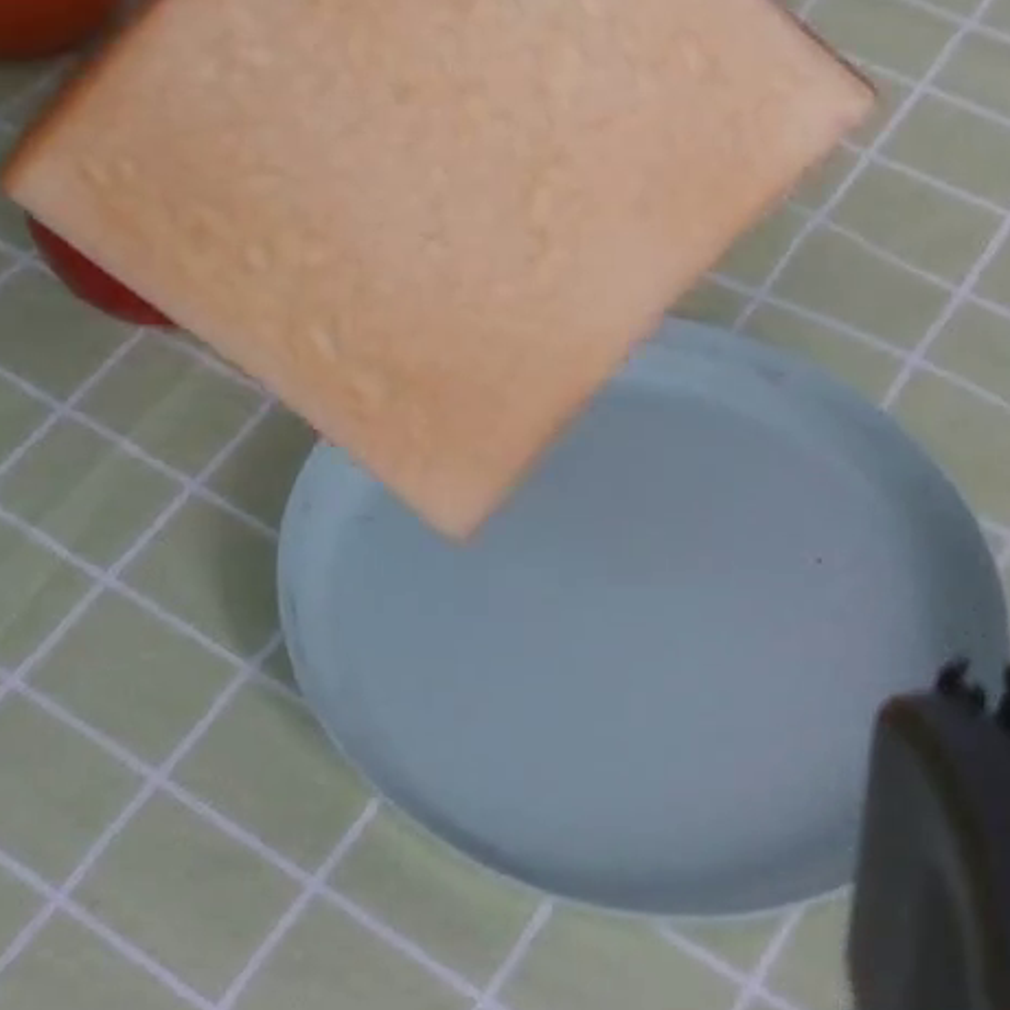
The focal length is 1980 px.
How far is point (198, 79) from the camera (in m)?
0.372
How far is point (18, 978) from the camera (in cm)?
47.4
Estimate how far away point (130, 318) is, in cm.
60.8
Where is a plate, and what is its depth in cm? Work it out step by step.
Position in the image: (597, 678)
Edges: (342, 750), (979, 526)
Span in pixels = √((979 − 342)² + (750 − 526)²) = 675 px
True span ≈ 18.2 cm
Depth = focal length × true span / span in pixels = 1980 × 18.2 / 675 = 53.4 cm
